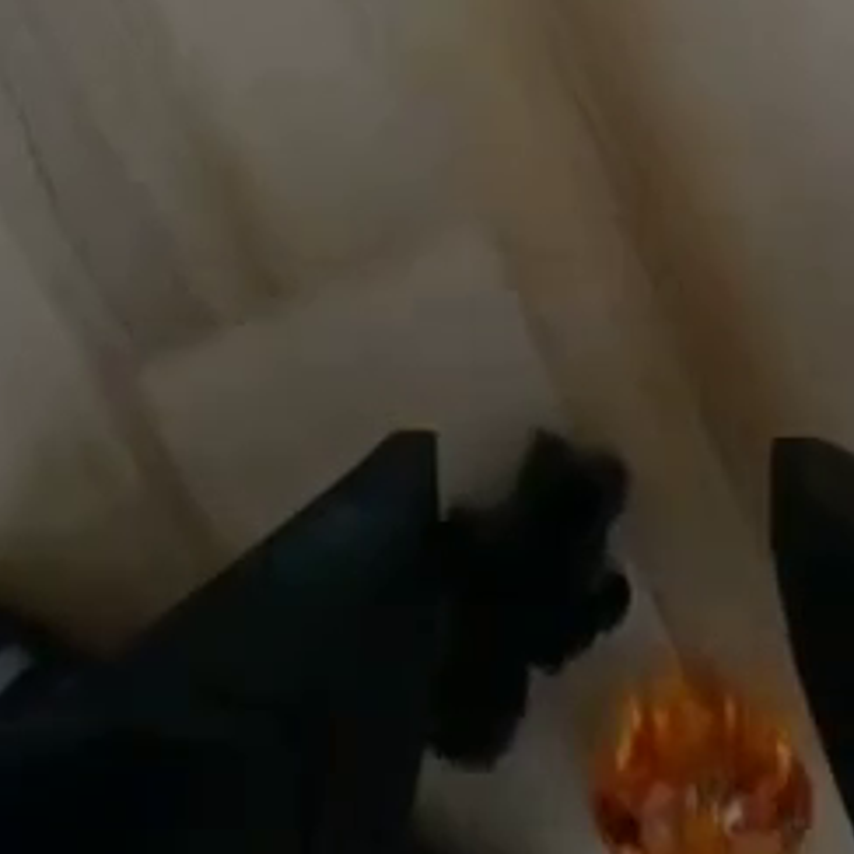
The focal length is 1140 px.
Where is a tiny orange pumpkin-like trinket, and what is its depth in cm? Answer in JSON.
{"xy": [701, 775], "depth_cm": 11.5}
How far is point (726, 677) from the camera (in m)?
0.12
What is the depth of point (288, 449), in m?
0.12
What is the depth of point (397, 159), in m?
0.12
